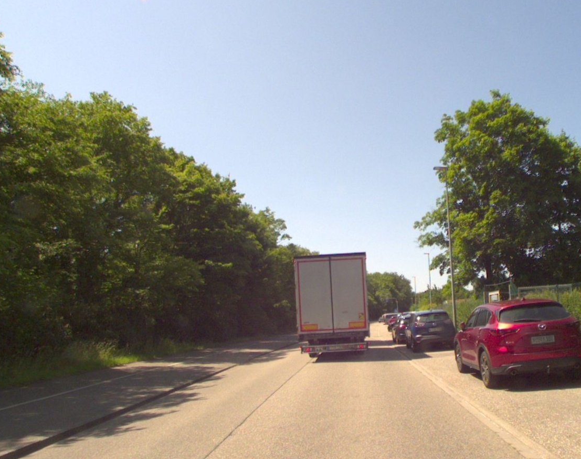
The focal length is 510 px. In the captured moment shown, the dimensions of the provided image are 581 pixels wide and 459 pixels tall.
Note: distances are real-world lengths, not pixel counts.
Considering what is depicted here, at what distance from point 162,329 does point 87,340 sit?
947 centimetres

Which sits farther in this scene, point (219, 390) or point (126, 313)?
point (126, 313)

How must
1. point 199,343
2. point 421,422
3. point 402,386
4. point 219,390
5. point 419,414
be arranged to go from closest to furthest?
point 421,422 < point 419,414 < point 402,386 < point 219,390 < point 199,343

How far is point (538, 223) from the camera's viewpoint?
29301mm

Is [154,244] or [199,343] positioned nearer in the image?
[154,244]

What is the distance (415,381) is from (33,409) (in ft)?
26.0

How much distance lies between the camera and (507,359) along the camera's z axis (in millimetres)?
8648

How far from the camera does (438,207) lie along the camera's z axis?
115 feet

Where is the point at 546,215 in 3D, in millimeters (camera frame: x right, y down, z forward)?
(15270, -867, 29471)

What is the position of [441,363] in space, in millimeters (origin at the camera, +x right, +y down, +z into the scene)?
(4370, 3806, 13998)

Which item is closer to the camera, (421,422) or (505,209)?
(421,422)

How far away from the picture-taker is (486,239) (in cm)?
3072

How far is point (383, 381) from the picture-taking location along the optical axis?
36.3 ft

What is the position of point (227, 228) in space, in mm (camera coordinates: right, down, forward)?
(-3800, 28, 32723)

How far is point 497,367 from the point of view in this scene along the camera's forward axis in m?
8.73

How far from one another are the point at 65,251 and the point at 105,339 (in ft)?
20.0

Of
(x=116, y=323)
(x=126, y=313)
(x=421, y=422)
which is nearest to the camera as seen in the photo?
(x=421, y=422)

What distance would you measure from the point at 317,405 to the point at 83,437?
3.70 metres

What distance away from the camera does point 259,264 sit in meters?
44.0

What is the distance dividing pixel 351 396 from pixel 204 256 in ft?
88.5

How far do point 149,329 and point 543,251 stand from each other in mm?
23573

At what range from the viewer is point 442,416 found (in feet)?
22.9

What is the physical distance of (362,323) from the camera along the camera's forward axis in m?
17.1
